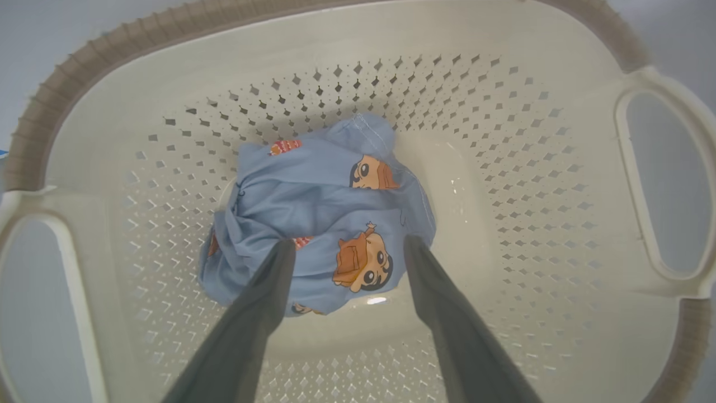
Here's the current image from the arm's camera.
1. What's the camera depth reading for the basket at (503,140)?
That's 212 mm.
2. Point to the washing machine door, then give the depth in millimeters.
I can't see the washing machine door here.
3. Point (643,266) — depth?
Maybe 138 mm.
4. How far away from the viewer does the clothes at (314,196) sit?
177 mm from the camera.
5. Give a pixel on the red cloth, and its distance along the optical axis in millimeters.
I can't find the red cloth in this picture.
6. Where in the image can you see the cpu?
I can't see the cpu here.
7. What is the Euclidean distance between point (475,336) and point (224,106)?
I'd say 172 mm.
